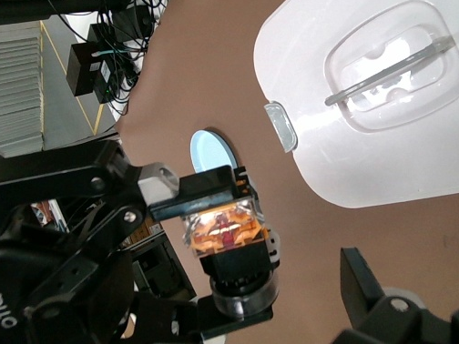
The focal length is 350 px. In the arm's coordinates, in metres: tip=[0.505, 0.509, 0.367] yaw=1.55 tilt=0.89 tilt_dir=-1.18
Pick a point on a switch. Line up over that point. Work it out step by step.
Switch: at (227, 234)
Where the gripper would land: (266, 236)
Error right in the image ≈ -0.015 m
Error up in the image ≈ 0.000 m
Image right, in the arm's axes = (cos(yaw), sin(yaw)) = (cos(1.55), sin(1.55)) = (0.021, 1.000)
Image up, in the arm's axes = (-sin(yaw), cos(yaw)) = (-1.000, 0.021)
Move = error right × image right + error up × image up = -0.015 × (0.021, 1.000) + 0.000 × (-1.000, 0.021) = (0.000, -0.015) m
New position = tip + move = (0.505, 0.509) + (0.000, -0.015) = (0.505, 0.494) m
Length of the move = √(0.000² + (-0.015)²) = 0.015 m
Lined up before moving (within 0.02 m)? 0.015 < 0.02, so yes
